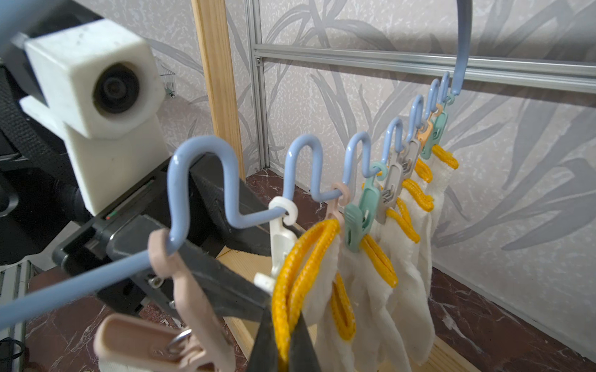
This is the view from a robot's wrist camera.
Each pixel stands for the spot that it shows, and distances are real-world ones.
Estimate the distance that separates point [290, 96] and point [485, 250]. about 601 mm
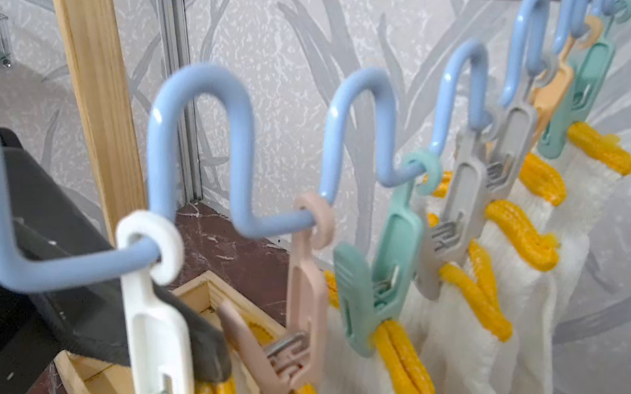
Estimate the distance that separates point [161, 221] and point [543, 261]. about 166 mm
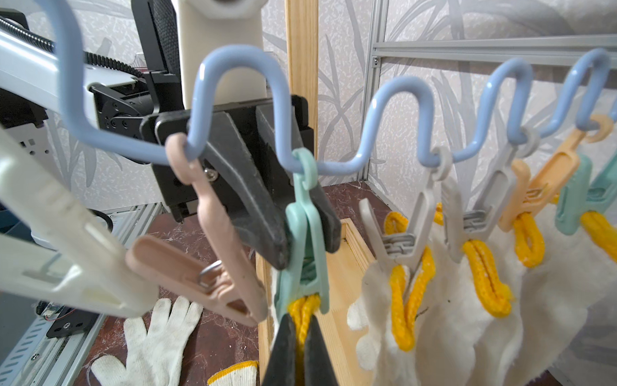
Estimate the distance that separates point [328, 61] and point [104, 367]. about 808 mm
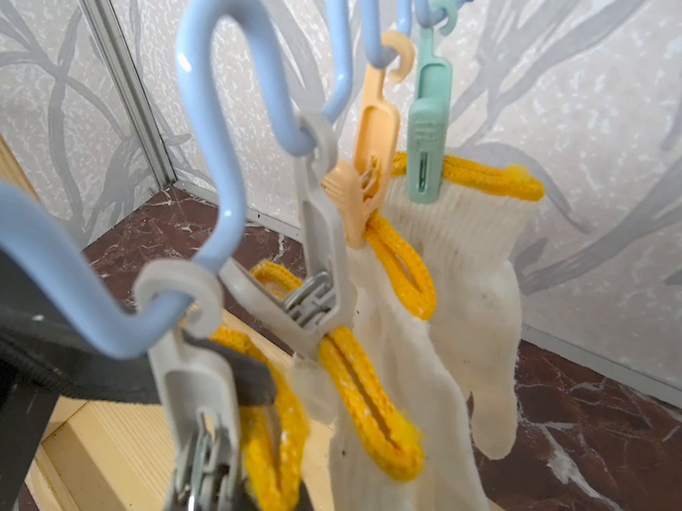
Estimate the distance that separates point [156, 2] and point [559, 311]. about 601 mm
